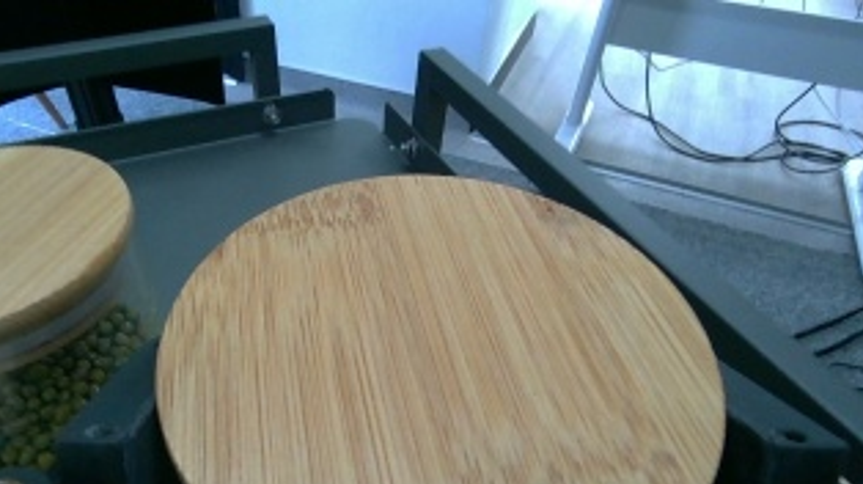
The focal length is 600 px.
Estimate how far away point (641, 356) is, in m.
0.060
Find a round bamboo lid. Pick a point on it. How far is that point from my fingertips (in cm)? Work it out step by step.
Where the fingertips would meet: at (405, 364), depth ≈ 11.2 cm
Round bamboo lid: at (443, 391), depth ≈ 5.8 cm
Forward = object depth - fingertip depth = 5.8 - 11.2 = -5.4 cm
Right of the fingertips ≈ -0.1 cm
Down from the fingertips ≈ 0.0 cm
Total distance = √(forward² + right² + down²) = √((-5.4)² + (-0.1)² + 0.0²) = 5.4 cm
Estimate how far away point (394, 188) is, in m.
0.078
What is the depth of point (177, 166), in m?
0.298
